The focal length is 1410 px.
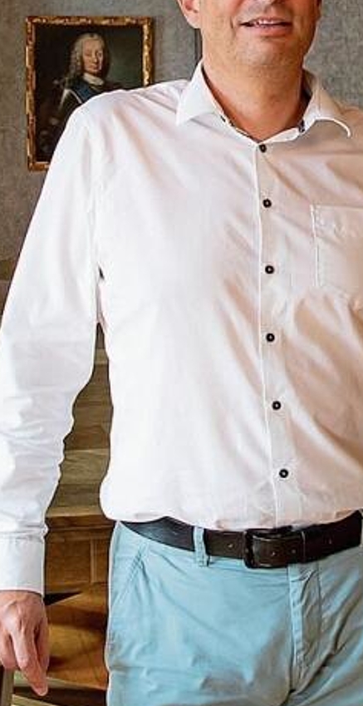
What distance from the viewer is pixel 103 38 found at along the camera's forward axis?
814cm

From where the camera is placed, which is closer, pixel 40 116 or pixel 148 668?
pixel 148 668

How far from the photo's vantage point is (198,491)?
5.59 feet

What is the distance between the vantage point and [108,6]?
8.12 m

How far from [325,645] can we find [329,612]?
41 mm

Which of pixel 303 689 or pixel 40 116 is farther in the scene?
pixel 40 116

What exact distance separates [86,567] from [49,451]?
2.52 feet

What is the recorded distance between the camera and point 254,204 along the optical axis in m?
1.77

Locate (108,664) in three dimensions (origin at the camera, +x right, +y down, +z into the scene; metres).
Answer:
(-0.09, 0.39, 1.80)

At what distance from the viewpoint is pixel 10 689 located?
5.25ft

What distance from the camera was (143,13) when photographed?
8171 millimetres

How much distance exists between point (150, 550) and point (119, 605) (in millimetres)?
83

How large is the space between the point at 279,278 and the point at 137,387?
8.7 inches

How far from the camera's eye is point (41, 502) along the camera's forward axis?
1787mm

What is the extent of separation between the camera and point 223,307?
1728 millimetres

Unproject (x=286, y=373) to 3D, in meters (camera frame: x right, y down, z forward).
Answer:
(0.13, 0.03, 1.73)

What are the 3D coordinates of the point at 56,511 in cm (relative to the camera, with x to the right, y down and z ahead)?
(-22, 28, 247)

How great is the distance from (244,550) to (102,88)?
22.1 ft

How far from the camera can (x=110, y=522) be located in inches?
97.8

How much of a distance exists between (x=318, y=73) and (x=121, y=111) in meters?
6.31

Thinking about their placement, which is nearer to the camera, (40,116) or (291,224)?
(291,224)
